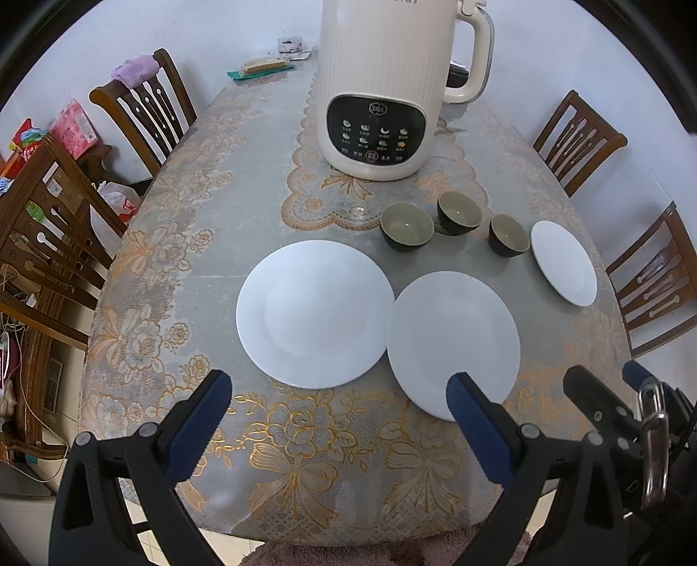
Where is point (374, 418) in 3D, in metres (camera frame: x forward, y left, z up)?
(0.215, -0.033, -0.106)

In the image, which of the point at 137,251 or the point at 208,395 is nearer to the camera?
the point at 208,395

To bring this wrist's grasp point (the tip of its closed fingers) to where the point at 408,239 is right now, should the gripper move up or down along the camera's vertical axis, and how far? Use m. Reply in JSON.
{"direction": "up", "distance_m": 0.100}

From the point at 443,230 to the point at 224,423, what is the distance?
323 mm

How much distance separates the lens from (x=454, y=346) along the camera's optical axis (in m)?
0.240

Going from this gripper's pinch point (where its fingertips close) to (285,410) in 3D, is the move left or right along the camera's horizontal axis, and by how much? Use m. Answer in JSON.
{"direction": "left", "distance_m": 0.045}

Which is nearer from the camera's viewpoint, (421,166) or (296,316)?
(296,316)

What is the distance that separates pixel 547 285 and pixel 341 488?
13.65 inches

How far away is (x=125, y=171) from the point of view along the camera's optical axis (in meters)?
1.168

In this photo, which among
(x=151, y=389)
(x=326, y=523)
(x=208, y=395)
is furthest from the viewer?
(x=151, y=389)

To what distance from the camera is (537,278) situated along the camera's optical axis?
0.283m

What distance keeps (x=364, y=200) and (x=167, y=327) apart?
280mm

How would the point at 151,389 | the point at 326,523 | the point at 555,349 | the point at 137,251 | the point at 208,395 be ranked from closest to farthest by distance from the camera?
the point at 208,395 → the point at 326,523 → the point at 151,389 → the point at 555,349 → the point at 137,251

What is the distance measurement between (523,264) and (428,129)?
213 millimetres

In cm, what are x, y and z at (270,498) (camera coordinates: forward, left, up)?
(17.9, 5.8, -17.6)

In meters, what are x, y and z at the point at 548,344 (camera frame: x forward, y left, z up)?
(0.243, -0.255, -0.057)

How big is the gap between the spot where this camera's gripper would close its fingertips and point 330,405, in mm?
107

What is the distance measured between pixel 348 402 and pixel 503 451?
0.175 m

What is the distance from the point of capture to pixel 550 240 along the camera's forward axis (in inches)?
12.21

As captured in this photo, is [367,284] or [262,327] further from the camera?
[367,284]

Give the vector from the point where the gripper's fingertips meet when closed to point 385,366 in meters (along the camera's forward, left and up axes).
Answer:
(0.105, -0.045, -0.029)

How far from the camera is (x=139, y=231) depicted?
305 mm

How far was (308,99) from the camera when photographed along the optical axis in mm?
475

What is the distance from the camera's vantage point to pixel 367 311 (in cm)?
25.7

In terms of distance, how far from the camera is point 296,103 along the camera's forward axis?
1.532ft

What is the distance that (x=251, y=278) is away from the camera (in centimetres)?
25.6

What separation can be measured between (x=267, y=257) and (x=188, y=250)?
113mm
